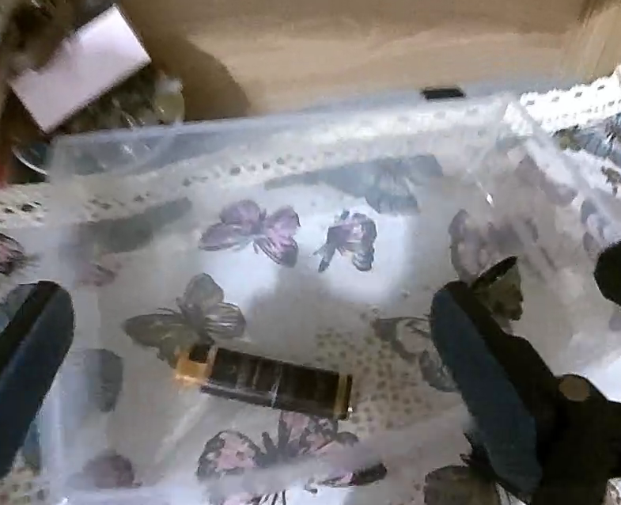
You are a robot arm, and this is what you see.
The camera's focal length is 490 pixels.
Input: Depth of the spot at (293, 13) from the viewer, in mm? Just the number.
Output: 311
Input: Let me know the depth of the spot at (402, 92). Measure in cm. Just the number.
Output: 40.3
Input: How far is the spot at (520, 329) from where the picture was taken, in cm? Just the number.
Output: 25.6
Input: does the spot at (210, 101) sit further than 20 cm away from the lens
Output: yep
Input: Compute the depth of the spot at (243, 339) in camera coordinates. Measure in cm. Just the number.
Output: 23.3
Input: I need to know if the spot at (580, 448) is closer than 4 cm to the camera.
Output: nope
